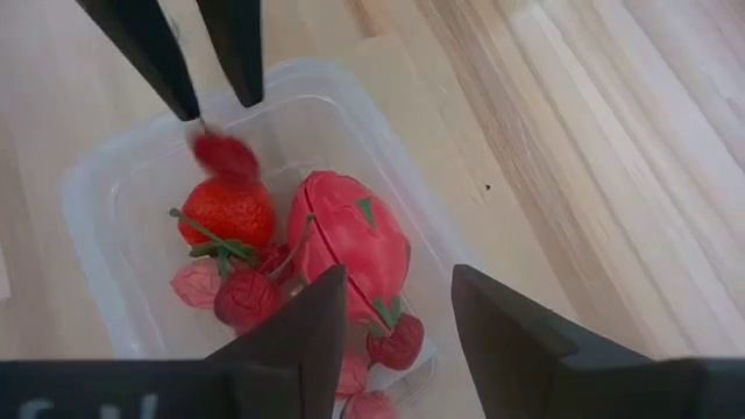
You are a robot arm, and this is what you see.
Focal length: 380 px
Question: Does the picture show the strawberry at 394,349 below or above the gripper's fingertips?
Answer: Below.

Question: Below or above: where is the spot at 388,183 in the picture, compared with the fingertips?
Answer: Above.

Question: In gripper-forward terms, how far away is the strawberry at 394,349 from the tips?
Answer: Approx. 3.2 centimetres.

